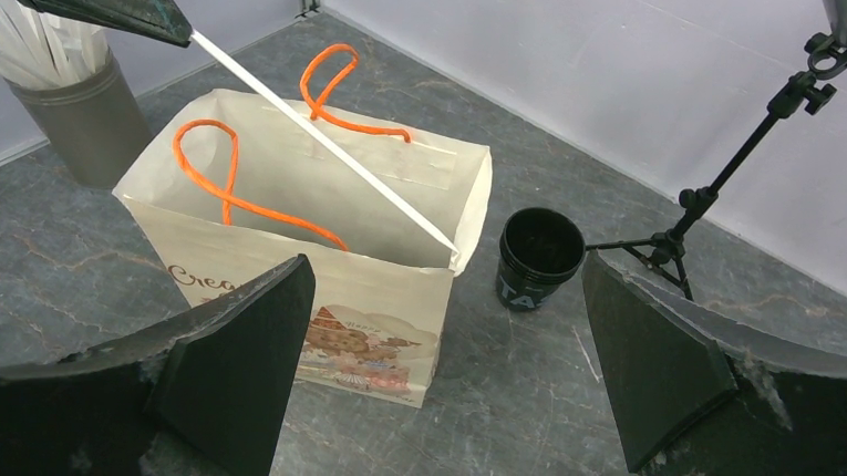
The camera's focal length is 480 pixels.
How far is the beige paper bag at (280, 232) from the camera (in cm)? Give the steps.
Physical size: about 21.3 cm
Endpoints: (114, 189), (453, 278)
Size in pixels = sqrt((453 - 114)^2 + (278 - 189)^2) = 350 px
Depth = focal length * physical size / size in pixels = 480 * 21.3 / 350 = 29.2 cm
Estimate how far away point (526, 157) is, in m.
0.75
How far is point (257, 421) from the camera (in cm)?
10.6
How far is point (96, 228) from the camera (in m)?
0.57
